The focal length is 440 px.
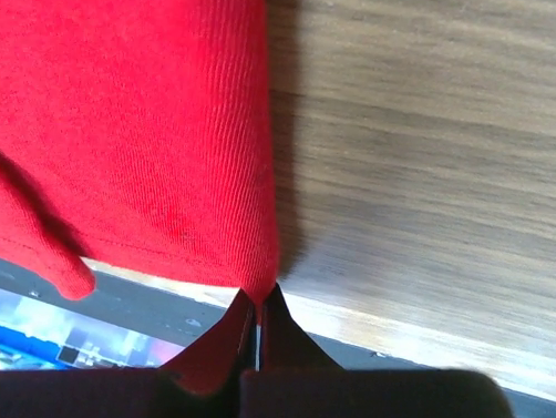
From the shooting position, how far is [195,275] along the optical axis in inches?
5.68

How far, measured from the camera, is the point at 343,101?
69 millimetres

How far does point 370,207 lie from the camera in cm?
9.2

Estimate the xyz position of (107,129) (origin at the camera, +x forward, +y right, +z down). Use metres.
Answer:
(0.088, -0.034, -0.016)

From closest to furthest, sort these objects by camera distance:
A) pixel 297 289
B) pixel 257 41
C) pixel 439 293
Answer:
pixel 257 41
pixel 439 293
pixel 297 289

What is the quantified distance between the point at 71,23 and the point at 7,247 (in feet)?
0.39

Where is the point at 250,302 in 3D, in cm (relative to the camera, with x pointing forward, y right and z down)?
(12.2, -0.8, 2.6)

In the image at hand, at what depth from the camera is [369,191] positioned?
8.7cm

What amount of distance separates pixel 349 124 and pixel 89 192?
0.07 metres

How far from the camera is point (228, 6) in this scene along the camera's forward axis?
0.06m

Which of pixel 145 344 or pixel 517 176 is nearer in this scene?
pixel 517 176

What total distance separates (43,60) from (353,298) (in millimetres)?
107

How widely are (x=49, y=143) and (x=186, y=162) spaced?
1.34 inches

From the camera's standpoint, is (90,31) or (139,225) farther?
(139,225)

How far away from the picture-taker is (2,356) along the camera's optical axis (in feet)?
5.98

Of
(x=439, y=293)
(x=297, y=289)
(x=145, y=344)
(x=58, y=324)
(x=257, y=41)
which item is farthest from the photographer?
(x=58, y=324)

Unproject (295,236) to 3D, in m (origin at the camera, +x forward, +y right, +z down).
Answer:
(0.115, 0.005, 0.007)

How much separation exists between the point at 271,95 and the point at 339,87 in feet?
0.04

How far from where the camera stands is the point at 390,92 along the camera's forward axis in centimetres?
6.5

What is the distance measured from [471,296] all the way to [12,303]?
0.43 meters

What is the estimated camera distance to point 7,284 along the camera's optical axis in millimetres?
328

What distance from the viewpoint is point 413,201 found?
3.36 inches

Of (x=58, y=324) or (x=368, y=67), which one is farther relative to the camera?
(x=58, y=324)
